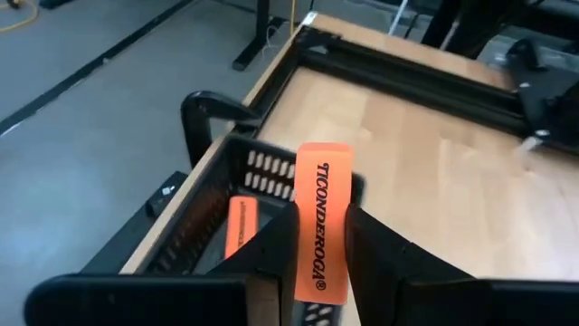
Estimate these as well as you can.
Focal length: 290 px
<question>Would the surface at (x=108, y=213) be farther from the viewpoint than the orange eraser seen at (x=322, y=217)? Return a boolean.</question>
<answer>True</answer>
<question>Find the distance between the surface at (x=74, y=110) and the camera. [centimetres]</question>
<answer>148.5 centimetres.</answer>
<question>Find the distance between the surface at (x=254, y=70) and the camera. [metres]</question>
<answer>1.901 metres.</answer>
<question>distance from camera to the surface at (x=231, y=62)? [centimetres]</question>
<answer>191.6 centimetres.</answer>
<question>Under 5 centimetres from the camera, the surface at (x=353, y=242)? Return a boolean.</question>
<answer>False</answer>
